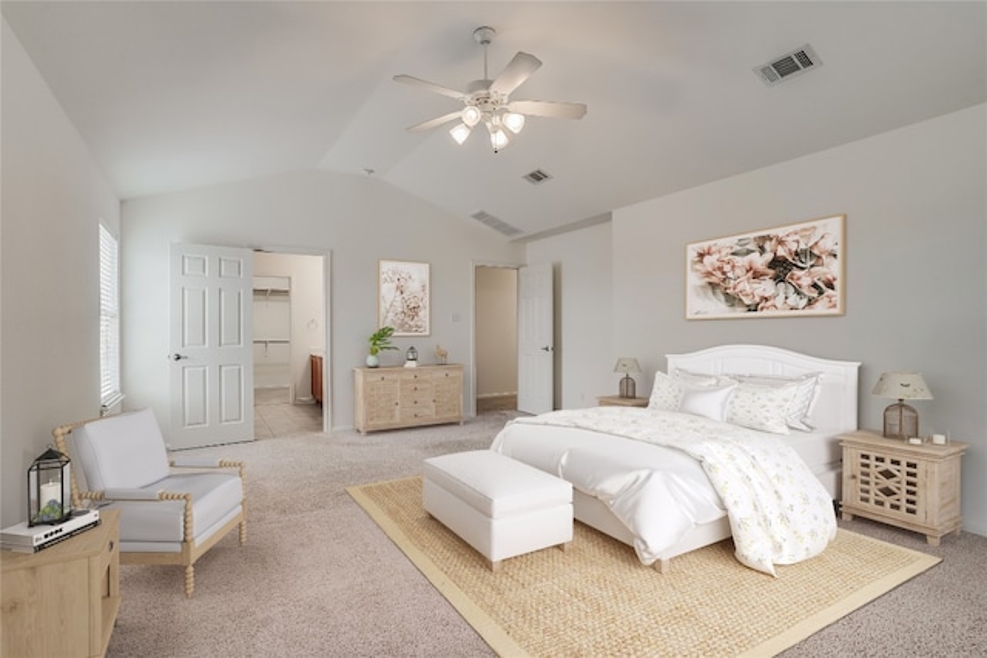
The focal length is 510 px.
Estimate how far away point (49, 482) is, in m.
2.01
